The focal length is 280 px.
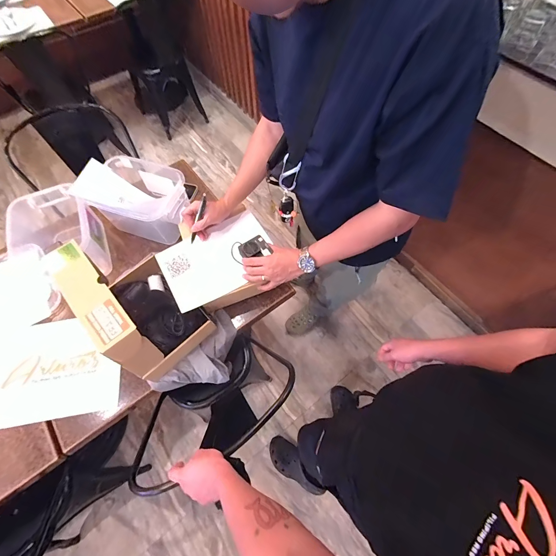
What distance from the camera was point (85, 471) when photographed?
928 mm

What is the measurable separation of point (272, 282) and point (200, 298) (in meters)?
0.184

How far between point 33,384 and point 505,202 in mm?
1540

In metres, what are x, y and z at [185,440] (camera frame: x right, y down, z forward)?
(-0.397, 0.704, 1.223)

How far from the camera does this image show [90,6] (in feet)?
4.829

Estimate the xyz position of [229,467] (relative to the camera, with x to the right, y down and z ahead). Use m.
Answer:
(-0.088, 0.343, 0.510)

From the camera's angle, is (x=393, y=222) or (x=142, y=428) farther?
(x=142, y=428)

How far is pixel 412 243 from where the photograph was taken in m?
1.417

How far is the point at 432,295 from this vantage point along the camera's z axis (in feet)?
4.991

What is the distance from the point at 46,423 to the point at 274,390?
864 mm

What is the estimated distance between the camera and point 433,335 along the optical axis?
1.373m

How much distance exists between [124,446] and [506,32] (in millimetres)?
1922

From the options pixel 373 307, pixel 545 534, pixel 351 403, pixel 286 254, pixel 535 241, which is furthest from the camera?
pixel 373 307

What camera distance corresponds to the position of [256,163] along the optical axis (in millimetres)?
755

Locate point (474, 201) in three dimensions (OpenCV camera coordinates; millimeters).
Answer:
(754, -291, 1077)

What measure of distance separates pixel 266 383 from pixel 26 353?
35.32 inches

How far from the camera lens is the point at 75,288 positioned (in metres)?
0.535

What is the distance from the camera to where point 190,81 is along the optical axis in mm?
1825

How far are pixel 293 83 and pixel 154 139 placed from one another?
182.3cm

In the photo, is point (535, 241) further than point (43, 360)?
Yes

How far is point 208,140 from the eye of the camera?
1999mm

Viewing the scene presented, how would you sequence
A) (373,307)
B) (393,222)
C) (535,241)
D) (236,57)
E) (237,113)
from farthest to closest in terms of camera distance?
(237,113) > (236,57) > (373,307) > (535,241) > (393,222)
